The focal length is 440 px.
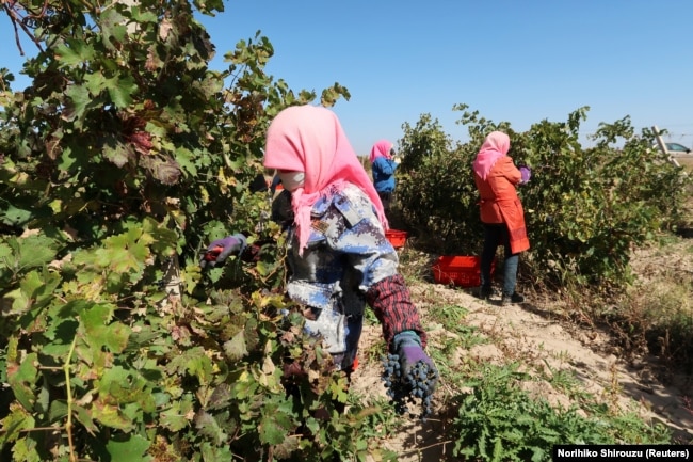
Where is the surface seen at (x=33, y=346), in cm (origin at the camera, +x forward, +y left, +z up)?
(74, 53, -20)

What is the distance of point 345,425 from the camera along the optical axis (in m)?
1.47

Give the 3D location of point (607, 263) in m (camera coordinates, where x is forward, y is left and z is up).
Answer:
(4.49, -2.68, -0.33)

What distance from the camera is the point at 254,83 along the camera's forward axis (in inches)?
79.7

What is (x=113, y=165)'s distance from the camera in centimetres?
125

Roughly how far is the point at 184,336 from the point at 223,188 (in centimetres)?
82

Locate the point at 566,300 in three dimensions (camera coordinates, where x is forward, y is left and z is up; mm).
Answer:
(4477, -2260, -711)

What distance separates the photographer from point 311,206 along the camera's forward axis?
1656mm

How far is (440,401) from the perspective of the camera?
2805mm

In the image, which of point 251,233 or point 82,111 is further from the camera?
point 251,233

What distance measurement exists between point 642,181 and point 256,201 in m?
4.19

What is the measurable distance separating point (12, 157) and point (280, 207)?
959 millimetres

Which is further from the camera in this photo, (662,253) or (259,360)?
(662,253)

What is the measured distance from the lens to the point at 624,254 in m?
4.50

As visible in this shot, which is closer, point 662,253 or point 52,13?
point 52,13

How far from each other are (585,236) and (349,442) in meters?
3.97

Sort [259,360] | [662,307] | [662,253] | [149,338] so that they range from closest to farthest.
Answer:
1. [149,338]
2. [259,360]
3. [662,307]
4. [662,253]

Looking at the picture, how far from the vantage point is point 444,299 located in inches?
183

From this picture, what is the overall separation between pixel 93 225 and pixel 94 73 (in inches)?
19.1

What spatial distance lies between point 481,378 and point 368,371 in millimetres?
852

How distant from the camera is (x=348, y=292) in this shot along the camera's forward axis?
1.71 meters

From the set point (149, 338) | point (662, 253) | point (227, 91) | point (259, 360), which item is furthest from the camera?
point (662, 253)

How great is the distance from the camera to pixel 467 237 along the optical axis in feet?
20.6
